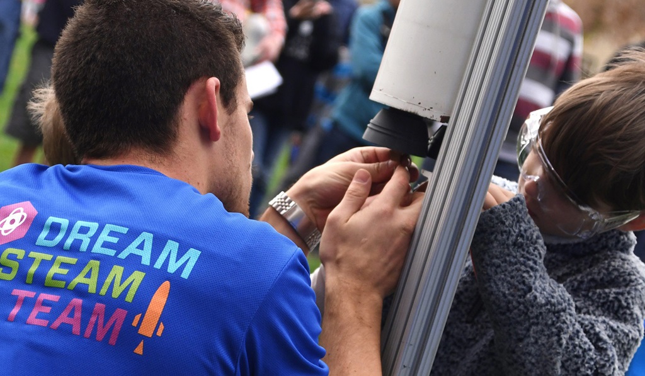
Looking through the camera, the clear safety goggles seen at (557,188) is about one thousand one hundred nineteen millimetres away.
